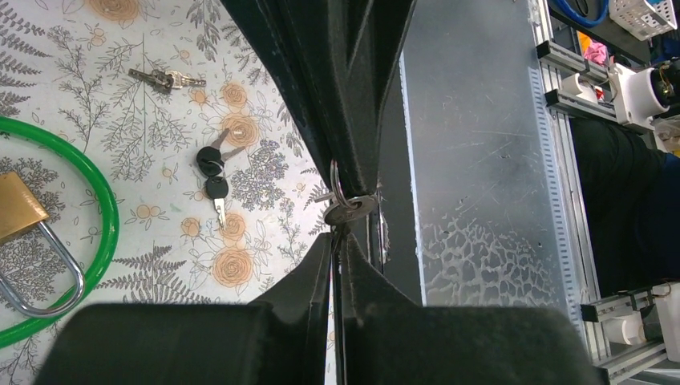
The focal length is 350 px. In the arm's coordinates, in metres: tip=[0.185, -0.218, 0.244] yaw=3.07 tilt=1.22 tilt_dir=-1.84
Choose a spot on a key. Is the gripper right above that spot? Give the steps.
Key: pixel (350, 210)
Where the gripper would land: (232, 274)
Error right in the picture ≈ -0.012 m, after correcting for the viewing angle (in raw pixels, the point is right of the landing spot)
Error up in the picture ≈ 0.004 m
Picture right, in the arm's axes = (cos(yaw), sin(yaw)) = (cos(3.07), sin(3.07)) = (-0.997, 0.072)
Picture up, in the arm's axes = (-sin(yaw), cos(yaw)) = (-0.072, -0.997)
Move = error right × picture right + error up × picture up = -0.012 × (-0.997, 0.072) + 0.004 × (-0.072, -0.997) = (0.012, -0.005) m
New position = tip + move = (0.185, -0.218) + (0.012, -0.005) = (0.197, -0.223) m
Length of the move = √(0.012² + (-0.005)²) = 0.013 m
Lined up (within 0.02 m)? 0.013 < 0.02, so yes
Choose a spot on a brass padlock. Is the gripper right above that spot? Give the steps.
Brass padlock: pixel (18, 210)
Where the gripper would land: (232, 274)
Error right in the picture ≈ -0.170 m
Error up in the picture ≈ 0.041 m
Picture right, in the arm's axes = (cos(yaw), sin(yaw)) = (cos(3.07), sin(3.07)) = (-0.997, 0.072)
Picture up, in the arm's axes = (-sin(yaw), cos(yaw)) = (-0.072, -0.997)
Move = error right × picture right + error up × picture up = -0.170 × (-0.997, 0.072) + 0.041 × (-0.072, -0.997) = (0.167, -0.053) m
New position = tip + move = (0.185, -0.218) + (0.167, -0.053) = (0.352, -0.271) m
Length of the move = √(0.167² + (-0.053)²) = 0.175 m
Lined up (within 0.02 m)? 0.175 ≥ 0.02, so no
